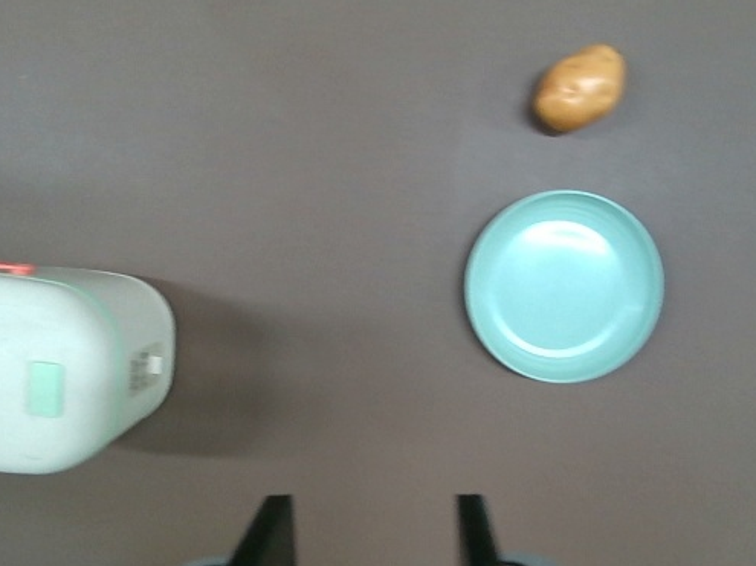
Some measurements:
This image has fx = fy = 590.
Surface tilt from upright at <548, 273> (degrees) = 89
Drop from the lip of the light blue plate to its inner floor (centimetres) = 1.5
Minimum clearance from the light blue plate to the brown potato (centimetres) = 5.6
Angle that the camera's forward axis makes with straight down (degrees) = 6
